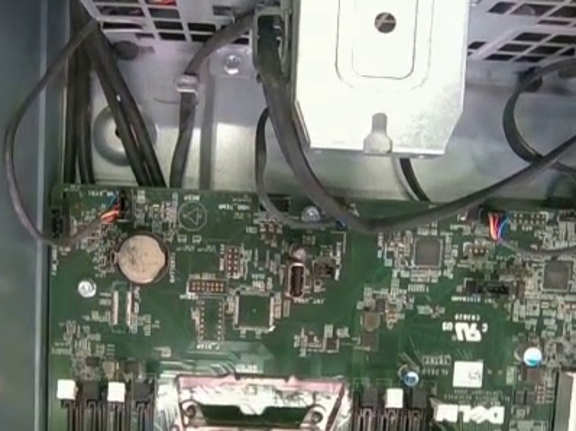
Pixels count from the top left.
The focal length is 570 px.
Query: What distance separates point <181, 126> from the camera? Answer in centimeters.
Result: Estimated at 26.0 cm.
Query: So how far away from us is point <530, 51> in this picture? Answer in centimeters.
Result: The camera is 24.9 cm from point <530, 51>.
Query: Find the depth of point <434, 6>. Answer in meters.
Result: About 0.171 m.
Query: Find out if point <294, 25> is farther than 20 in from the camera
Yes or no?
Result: no
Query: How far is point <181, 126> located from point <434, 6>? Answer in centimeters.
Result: 12.8 cm or so.
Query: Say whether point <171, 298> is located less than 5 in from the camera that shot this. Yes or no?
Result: no
